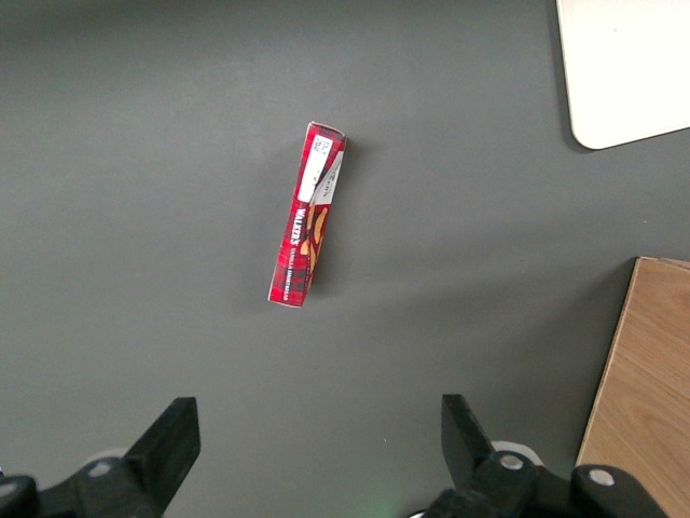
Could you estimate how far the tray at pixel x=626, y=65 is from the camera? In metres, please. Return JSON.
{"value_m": 0.514}
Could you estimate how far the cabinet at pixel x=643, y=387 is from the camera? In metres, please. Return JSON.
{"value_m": 0.535}
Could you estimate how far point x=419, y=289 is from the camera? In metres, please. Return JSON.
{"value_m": 0.597}
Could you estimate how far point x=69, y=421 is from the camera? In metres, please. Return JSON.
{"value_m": 0.666}
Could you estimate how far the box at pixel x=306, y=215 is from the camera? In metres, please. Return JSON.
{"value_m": 0.483}
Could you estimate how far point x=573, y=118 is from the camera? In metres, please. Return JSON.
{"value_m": 0.530}
